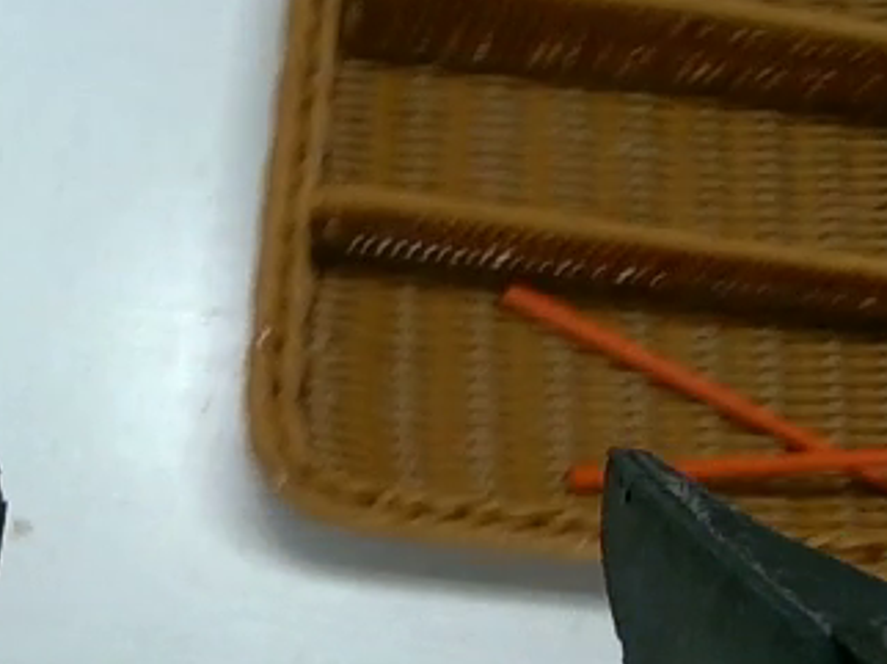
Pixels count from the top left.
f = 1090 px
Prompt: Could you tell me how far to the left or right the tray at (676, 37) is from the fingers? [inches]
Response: 5.0 inches to the right

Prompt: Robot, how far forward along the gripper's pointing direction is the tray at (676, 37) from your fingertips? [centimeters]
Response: around 25.3 centimeters

